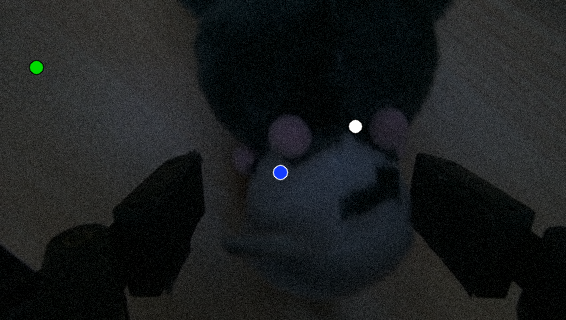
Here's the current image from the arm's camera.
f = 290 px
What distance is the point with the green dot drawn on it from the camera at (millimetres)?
Around 120mm.

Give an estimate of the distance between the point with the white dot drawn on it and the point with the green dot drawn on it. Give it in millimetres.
Around 133mm.

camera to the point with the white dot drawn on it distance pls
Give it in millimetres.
Around 73mm.

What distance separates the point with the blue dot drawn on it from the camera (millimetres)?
Around 73mm.

